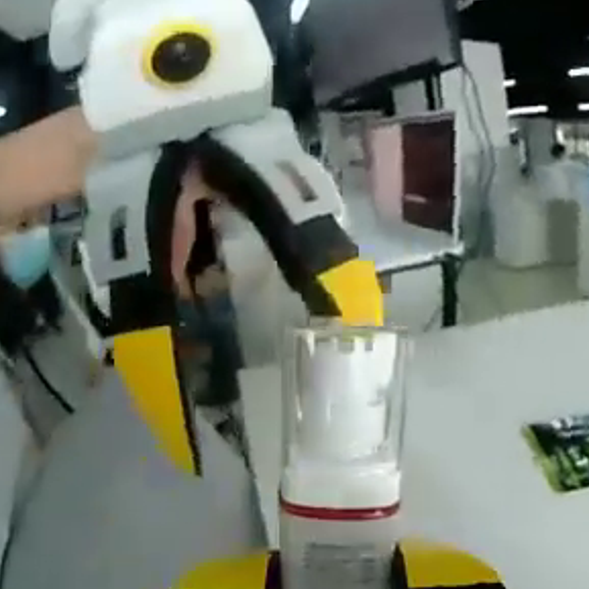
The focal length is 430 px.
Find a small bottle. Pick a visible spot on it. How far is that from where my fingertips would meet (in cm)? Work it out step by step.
Where the fingertips would meet: pixel (371, 537), depth ≈ 12.8 cm
Small bottle: pixel (345, 373), depth ≈ 8.5 cm
Ahead = object depth - fingertip depth = 8.5 - 12.8 = -4.3 cm
Right of the fingertips ≈ -0.9 cm
Down from the fingertips ≈ -5.3 cm
Straight-line distance = √(ahead² + right² + down²) = √((-4.3)² + (-0.9)² + (-5.3)²) = 6.9 cm
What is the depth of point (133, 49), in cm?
10.3
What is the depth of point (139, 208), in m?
0.139
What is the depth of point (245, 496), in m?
0.409
